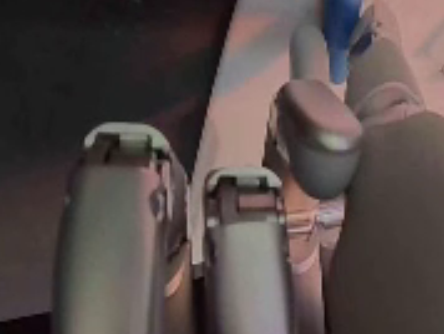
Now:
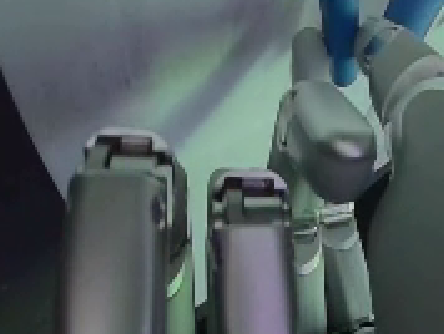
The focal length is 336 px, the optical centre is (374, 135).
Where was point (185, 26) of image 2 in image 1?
out of view
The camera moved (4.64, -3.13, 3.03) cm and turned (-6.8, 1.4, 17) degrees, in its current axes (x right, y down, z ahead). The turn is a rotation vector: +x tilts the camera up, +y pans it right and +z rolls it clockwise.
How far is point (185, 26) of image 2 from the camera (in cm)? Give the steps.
In image 1: out of view, so can't triangulate
Depth by eye ≈ 9.9 cm
